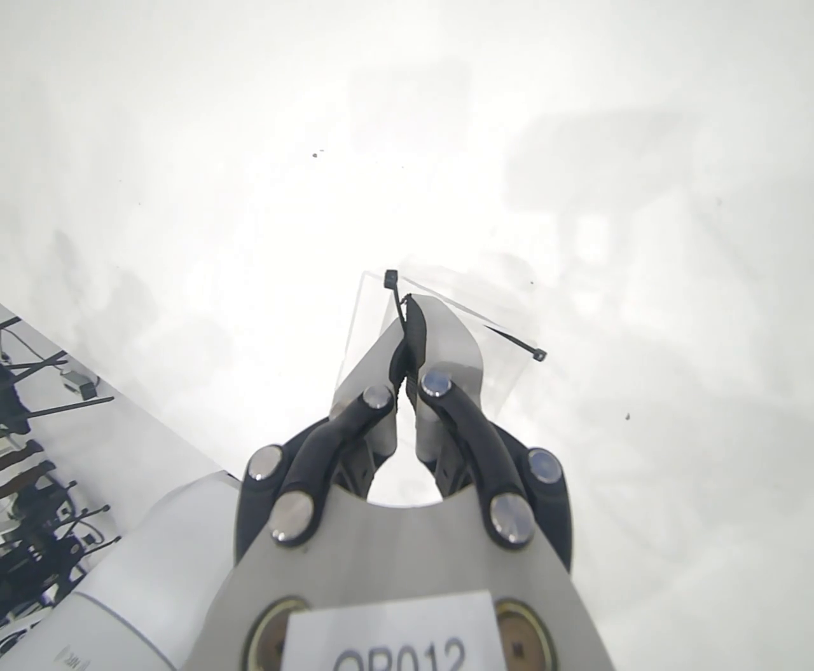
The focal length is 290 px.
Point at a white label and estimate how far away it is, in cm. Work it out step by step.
Pixel: (450, 632)
Edge pixels: (287, 630), (497, 630)
Size in pixels = 497 − 287 = 210 px
Physical size ≈ 3.3 cm
Depth = focal length × physical size / size in pixels = 290 × 3.3 / 210 = 4.6 cm
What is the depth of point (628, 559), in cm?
18.3
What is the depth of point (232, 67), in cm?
17.5
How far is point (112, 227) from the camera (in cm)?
27.1
